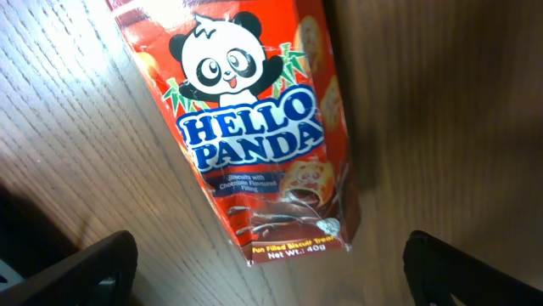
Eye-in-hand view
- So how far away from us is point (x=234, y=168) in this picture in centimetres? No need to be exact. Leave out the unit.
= 12
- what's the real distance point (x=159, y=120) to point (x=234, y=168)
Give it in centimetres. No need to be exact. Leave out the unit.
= 6
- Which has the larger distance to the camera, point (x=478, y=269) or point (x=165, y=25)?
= point (x=165, y=25)
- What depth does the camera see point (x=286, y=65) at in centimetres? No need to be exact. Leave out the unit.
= 9
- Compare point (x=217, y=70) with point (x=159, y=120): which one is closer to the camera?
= point (x=217, y=70)
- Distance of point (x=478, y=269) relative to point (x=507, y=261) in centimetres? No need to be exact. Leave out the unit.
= 20
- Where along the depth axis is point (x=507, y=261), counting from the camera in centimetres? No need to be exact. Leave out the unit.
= 21
